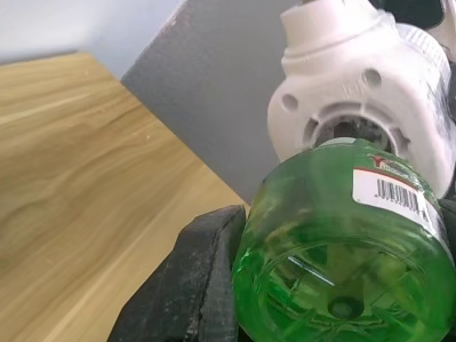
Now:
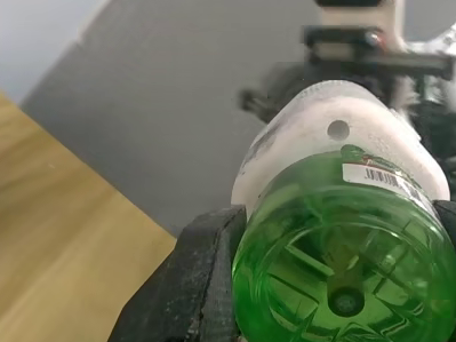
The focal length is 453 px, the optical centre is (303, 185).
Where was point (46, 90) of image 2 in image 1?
[142, 69]
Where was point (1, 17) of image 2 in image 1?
[112, 0]
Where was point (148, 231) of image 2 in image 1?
[229, 202]
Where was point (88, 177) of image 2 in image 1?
[179, 149]
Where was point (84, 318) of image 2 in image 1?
hidden
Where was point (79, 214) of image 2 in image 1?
[171, 181]
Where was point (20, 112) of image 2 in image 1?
[122, 87]
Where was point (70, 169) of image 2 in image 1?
[164, 141]
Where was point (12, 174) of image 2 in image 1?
[116, 142]
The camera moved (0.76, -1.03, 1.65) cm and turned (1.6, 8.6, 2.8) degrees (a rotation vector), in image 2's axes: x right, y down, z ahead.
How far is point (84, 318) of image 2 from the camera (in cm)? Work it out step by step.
Same point in image 1: hidden, so can't triangulate
Estimated depth ≈ 35.1 cm
